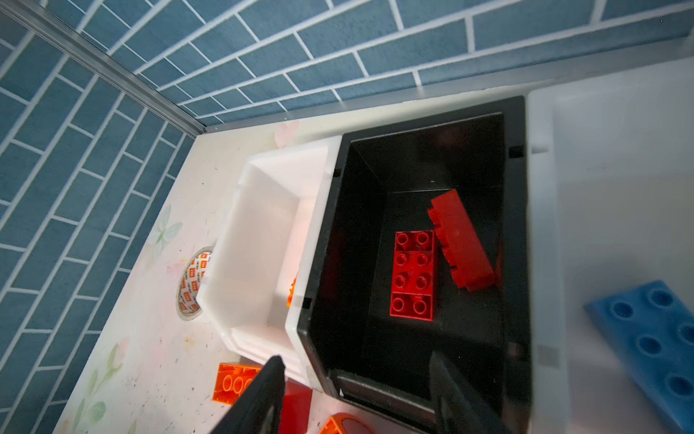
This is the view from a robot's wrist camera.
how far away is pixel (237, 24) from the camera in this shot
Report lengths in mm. 302 millimetres.
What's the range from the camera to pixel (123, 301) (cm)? 46 centimetres.
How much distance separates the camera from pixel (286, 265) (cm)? 29 centimetres.
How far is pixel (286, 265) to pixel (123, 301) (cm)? 40 centimetres.
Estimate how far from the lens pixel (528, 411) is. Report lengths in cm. 9 centimetres.
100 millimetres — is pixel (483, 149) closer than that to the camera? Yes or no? No.
